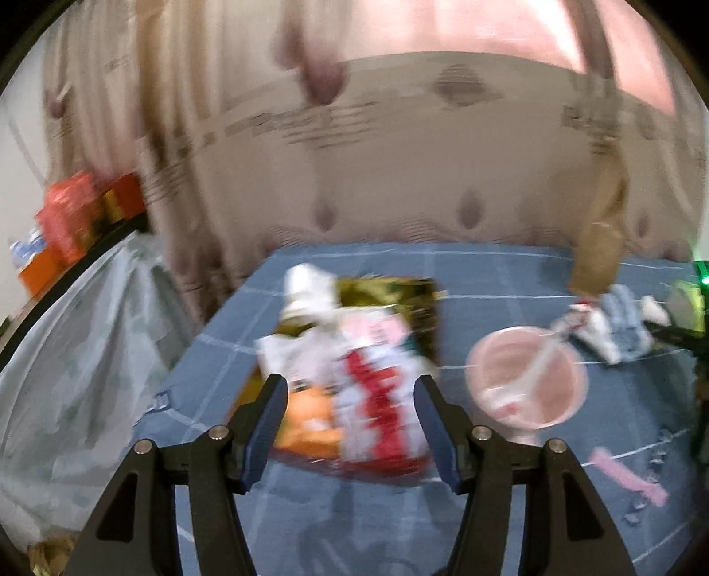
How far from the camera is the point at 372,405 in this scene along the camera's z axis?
0.196 metres

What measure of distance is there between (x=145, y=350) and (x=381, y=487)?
2.217ft

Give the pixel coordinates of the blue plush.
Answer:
[621, 328]

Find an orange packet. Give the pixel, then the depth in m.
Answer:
(310, 421), 0.209 m

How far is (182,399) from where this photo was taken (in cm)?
28.9

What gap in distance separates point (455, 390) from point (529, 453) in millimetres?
202

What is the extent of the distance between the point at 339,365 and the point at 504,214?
16.60 inches

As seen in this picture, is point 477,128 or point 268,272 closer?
point 477,128

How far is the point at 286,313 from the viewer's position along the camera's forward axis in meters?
0.306

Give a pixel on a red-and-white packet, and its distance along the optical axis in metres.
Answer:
(381, 408), 0.182 metres

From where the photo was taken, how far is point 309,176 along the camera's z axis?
1.562 ft

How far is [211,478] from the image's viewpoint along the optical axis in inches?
2.08

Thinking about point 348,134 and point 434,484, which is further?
point 348,134

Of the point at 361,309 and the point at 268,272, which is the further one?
the point at 268,272

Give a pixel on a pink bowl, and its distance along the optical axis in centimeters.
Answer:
[527, 381], 19.2 centimeters

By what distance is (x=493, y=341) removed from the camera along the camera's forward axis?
0.660 feet

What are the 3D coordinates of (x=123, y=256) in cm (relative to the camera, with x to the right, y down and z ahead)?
(-60.6, -13.0, 53.1)

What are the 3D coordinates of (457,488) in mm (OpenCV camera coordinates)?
(31, 52, 61)

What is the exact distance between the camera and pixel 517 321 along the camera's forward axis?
1.002 ft

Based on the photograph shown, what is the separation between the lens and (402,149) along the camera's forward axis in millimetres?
407

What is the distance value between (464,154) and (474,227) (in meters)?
0.144
